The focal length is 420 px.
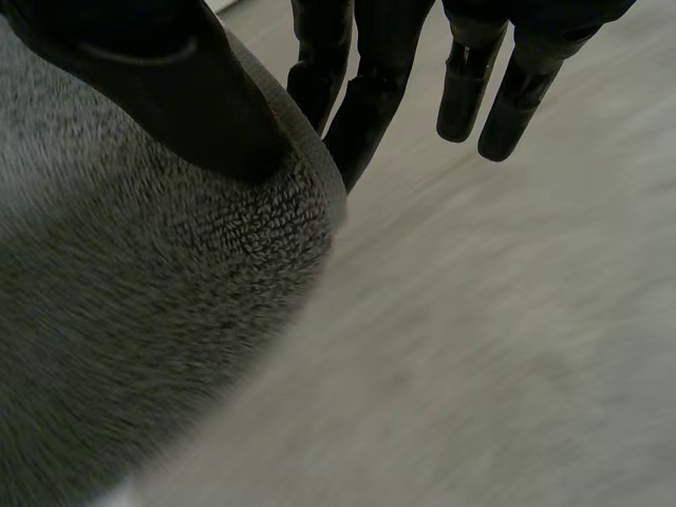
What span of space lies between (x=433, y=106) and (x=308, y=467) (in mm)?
575

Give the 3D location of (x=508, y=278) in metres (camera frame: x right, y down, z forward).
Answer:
(0.240, 0.039, 0.571)

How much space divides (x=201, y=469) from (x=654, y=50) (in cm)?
91.7

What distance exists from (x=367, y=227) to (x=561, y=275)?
10.89 inches

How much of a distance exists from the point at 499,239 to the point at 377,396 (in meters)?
0.278

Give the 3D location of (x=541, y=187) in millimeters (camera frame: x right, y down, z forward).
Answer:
(303, -92, 606)

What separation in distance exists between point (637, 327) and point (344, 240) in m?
0.401

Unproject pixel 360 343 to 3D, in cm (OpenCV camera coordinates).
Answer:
(3.6, 13.0, 57.7)

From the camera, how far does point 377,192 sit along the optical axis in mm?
651

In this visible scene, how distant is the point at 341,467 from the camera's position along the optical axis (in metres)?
0.529

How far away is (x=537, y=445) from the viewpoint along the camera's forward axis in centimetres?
49.9

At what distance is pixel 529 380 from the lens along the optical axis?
0.524m

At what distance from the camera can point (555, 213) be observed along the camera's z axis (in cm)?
58.9

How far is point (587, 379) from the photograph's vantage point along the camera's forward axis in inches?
20.20

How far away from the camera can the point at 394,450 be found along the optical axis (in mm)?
525

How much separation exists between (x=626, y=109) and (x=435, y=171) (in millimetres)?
299

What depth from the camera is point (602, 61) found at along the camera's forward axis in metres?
0.656

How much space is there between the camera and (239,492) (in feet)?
1.771
